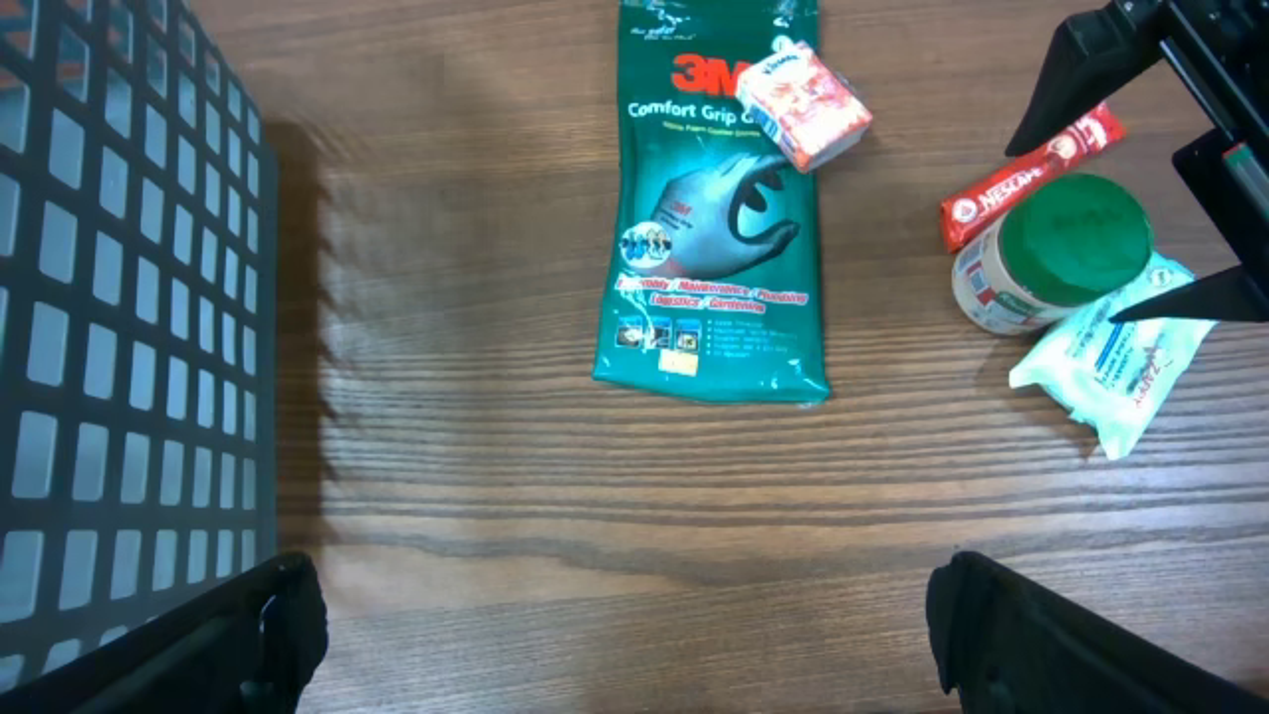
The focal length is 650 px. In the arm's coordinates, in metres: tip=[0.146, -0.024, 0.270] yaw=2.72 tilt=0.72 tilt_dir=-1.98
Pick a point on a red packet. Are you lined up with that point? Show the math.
Red packet: at (980, 205)
Where the gripper would land if lowered vertically: (641, 547)
Offset right in the image ≈ 0.213 m
Offset up in the image ≈ 0.209 m
Image right, in the arm's axes = (cos(yaw), sin(yaw)) = (cos(2.72), sin(2.72)) = (-0.912, 0.409)
Image up, in the arm's axes = (-sin(yaw), cos(yaw)) = (-0.409, -0.912)
Move = offset right × image right + offset up × image up = 0.213 × (-0.912, 0.409) + 0.209 × (-0.409, -0.912) = (-0.280, -0.103) m
Goal = tip + move = (0.146, -0.024) + (-0.280, -0.103) = (-0.134, -0.127) m
Length of the move = √((-0.280)² + (-0.103)²) = 0.298 m
Lined up (within 0.02 m)? 0.298 ≥ 0.02, so no
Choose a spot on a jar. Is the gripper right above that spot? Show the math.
Jar: at (1063, 248)
Where the gripper would land if lowered vertically: (641, 547)
Offset right in the image ≈ 0.212 m
Offset up in the image ≈ 0.146 m
Image right, in the arm's axes = (cos(yaw), sin(yaw)) = (cos(2.72), sin(2.72)) = (-0.912, 0.409)
Image up, in the arm's axes = (-sin(yaw), cos(yaw)) = (-0.409, -0.912)
Move = offset right × image right + offset up × image up = 0.212 × (-0.912, 0.409) + 0.146 × (-0.409, -0.912) = (-0.253, -0.046) m
Goal = tip + move = (0.146, -0.024) + (-0.253, -0.046) = (-0.107, -0.070) m
Length of the move = √((-0.253)² + (-0.046)²) = 0.257 m
Lined up (within 0.02 m)? 0.257 ≥ 0.02, so no
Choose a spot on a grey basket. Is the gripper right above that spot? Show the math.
Grey basket: at (139, 167)
Where the gripper would land if lowered vertically: (641, 547)
Offset right in the image ≈ -0.208 m
Offset up in the image ≈ 0.152 m
Image right, in the arm's axes = (cos(yaw), sin(yaw)) = (cos(2.72), sin(2.72)) = (-0.912, 0.409)
Image up, in the arm's axes = (-sin(yaw), cos(yaw)) = (-0.409, -0.912)
Move = offset right × image right + offset up × image up = -0.208 × (-0.912, 0.409) + 0.152 × (-0.409, -0.912) = (0.128, -0.224) m
Goal = tip + move = (0.146, -0.024) + (0.128, -0.224) = (0.274, -0.248) m
Length of the move = √(0.128² + (-0.224)²) = 0.258 m
Lined up (within 0.02 m)? 0.258 ≥ 0.02, so no
